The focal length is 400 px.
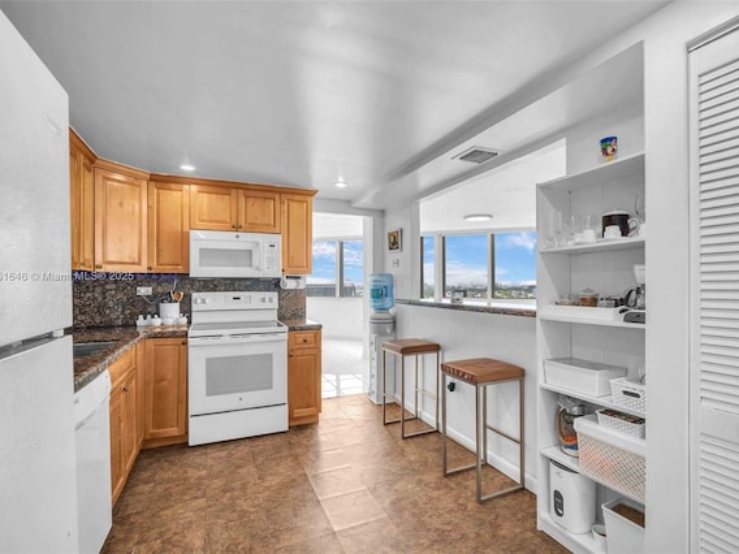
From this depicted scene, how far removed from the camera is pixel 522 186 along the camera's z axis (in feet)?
15.3

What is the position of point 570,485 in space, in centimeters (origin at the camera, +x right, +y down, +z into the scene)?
(102, 106, 198)

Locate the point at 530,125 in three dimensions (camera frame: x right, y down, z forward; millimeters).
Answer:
(911, -858, 2218)

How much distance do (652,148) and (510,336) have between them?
155 cm

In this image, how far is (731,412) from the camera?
127 centimetres

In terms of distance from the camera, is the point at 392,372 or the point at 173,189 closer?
the point at 173,189

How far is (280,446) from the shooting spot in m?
3.30

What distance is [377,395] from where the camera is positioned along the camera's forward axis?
4366mm

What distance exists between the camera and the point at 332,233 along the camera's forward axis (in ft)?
26.9

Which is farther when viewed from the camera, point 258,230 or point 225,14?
point 258,230

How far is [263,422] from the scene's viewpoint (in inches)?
138

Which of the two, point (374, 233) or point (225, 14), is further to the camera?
point (374, 233)

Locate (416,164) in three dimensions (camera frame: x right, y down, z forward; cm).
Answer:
(38, -89, 315)

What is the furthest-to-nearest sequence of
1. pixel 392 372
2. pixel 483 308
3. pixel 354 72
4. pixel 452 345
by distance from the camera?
pixel 392 372, pixel 452 345, pixel 483 308, pixel 354 72

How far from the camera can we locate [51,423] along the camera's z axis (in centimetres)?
89

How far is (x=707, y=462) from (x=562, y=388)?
69cm

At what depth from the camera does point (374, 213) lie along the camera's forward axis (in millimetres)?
4786

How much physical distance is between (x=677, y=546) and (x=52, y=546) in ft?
6.30

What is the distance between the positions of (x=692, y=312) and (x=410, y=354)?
2.28m

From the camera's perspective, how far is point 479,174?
3083mm

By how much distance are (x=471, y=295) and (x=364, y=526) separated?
21.1ft

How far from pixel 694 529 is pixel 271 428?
299 cm

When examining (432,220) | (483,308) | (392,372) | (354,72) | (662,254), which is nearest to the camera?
(662,254)
